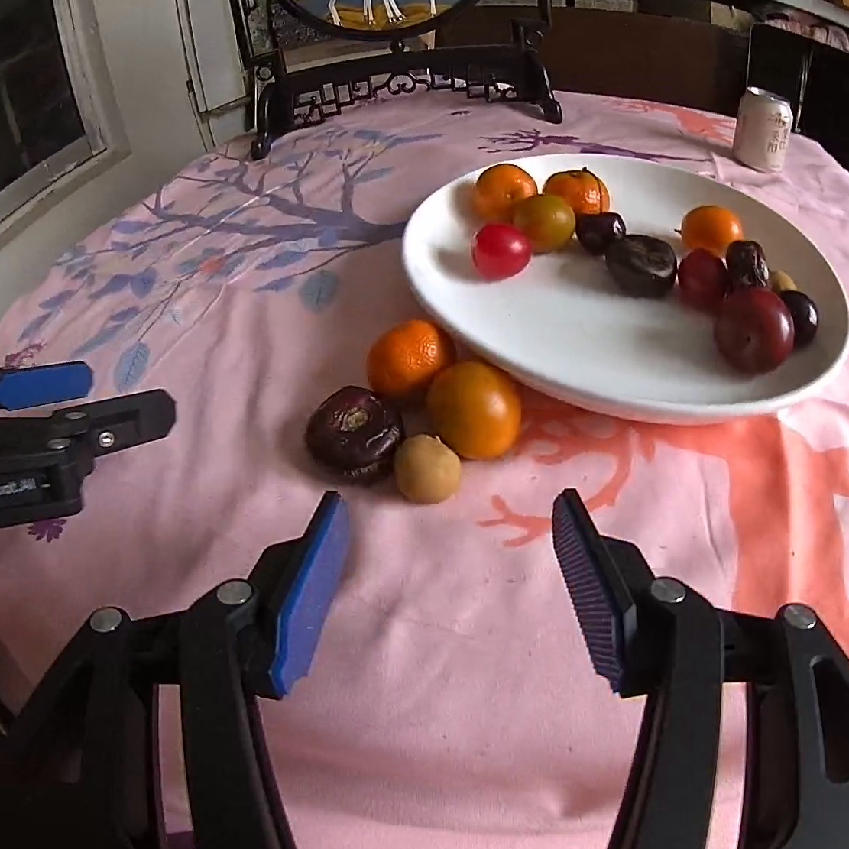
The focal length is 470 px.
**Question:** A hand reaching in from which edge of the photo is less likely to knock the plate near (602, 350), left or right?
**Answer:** left

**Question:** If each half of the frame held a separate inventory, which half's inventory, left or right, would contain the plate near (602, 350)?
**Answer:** right

